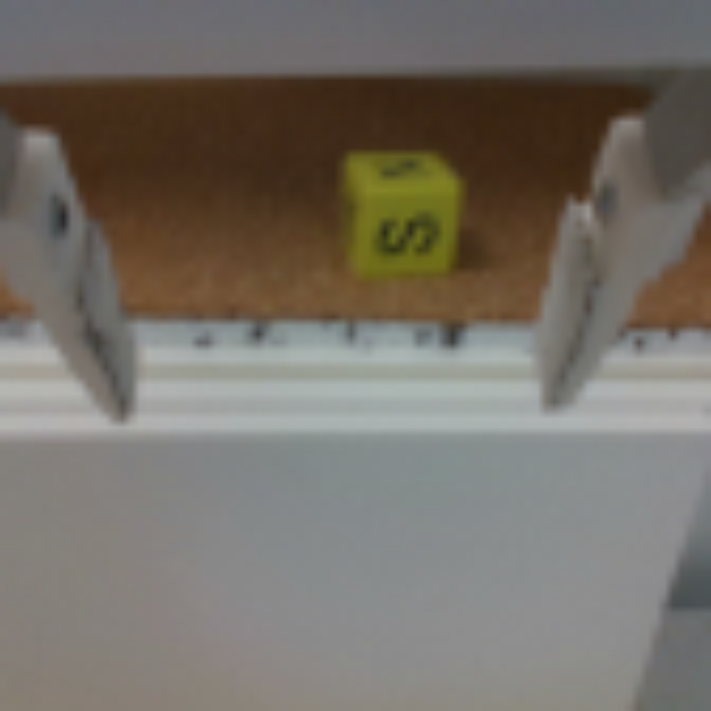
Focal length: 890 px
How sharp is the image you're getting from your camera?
It is rather blurry and low in resolution.
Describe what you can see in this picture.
Two pale gripper fingers are spread apart in front of a brown, cork-like surface with a yellow lettered cube on it and a white ledge along its front edge.
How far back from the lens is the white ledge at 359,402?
0.276 metres
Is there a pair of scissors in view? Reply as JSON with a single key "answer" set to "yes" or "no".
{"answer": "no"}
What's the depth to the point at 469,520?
0.287 metres
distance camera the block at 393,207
0.303 metres
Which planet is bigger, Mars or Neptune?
Neptune
